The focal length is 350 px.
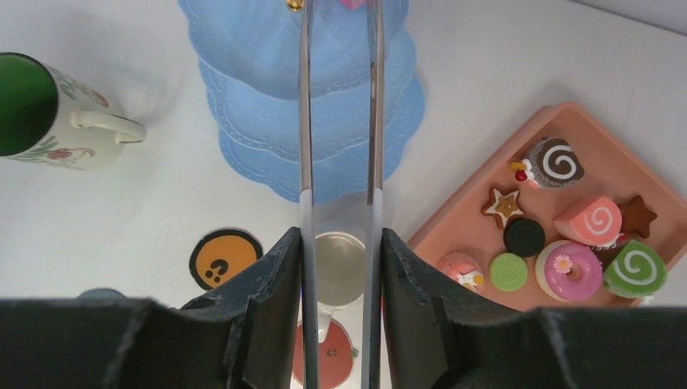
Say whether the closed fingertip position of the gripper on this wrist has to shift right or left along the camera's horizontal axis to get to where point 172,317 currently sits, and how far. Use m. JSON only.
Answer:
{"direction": "left", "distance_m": 0.018}

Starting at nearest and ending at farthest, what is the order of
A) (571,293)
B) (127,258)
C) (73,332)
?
(73,332) → (571,293) → (127,258)

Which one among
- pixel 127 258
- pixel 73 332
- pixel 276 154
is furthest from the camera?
pixel 127 258

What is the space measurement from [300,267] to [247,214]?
33.0cm

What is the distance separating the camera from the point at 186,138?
44.1 cm

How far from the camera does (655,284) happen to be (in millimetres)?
372

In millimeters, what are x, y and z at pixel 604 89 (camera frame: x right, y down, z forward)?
(335, -136, 449)

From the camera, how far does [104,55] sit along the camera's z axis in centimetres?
44.6

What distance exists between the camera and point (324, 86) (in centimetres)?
23.5

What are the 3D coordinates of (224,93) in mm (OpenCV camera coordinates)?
(-117, -97, 333)

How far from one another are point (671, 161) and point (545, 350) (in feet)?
1.88

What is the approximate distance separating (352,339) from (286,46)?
1.120 feet

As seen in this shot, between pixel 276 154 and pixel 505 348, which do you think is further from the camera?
pixel 276 154

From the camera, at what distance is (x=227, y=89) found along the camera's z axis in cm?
33.4

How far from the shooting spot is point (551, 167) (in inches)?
15.36

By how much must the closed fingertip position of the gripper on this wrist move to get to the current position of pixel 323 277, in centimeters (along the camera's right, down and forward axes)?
(-2.2, 6.9, 21.2)

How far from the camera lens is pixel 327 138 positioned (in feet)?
1.07

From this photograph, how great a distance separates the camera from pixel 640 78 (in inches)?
17.70

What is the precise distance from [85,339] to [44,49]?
58.6 cm

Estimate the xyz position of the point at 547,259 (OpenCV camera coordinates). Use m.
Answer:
(0.229, 0.074, 0.396)

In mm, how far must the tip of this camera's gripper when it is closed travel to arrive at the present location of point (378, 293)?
31

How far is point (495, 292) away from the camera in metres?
0.42

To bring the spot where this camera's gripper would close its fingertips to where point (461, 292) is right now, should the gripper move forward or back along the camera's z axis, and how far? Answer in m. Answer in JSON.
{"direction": "back", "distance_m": 0.067}

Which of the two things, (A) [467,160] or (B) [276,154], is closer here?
(B) [276,154]

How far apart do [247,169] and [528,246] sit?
34.8cm

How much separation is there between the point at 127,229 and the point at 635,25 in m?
0.70
